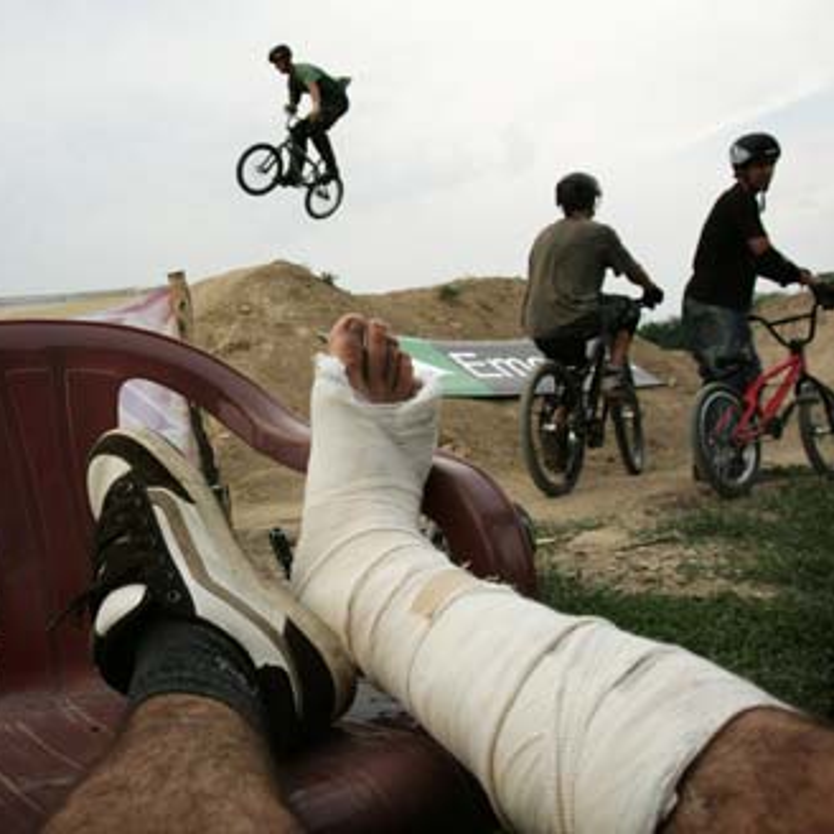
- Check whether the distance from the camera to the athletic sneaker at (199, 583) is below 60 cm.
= no
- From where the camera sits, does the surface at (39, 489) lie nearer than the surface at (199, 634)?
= no
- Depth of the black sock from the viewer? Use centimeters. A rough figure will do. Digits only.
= 105
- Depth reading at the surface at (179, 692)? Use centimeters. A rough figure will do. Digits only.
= 103
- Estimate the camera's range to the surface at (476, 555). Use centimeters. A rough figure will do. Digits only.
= 119
